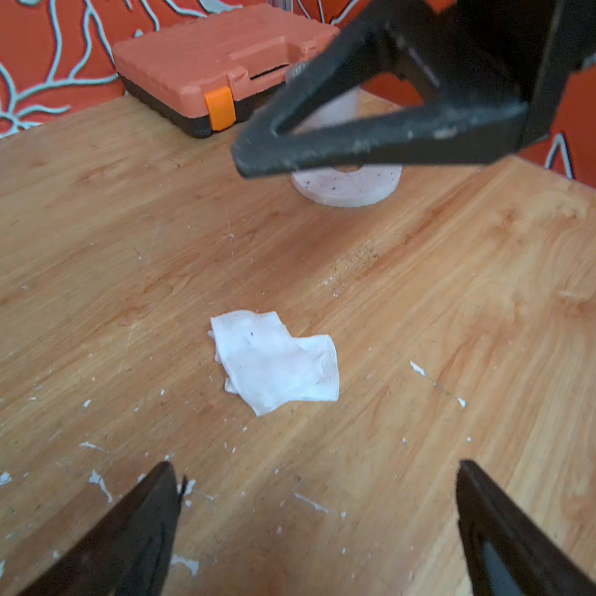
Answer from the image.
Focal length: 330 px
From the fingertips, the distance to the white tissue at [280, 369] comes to 133 mm.
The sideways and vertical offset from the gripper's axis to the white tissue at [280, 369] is 25 mm to the left and 60 mm down.
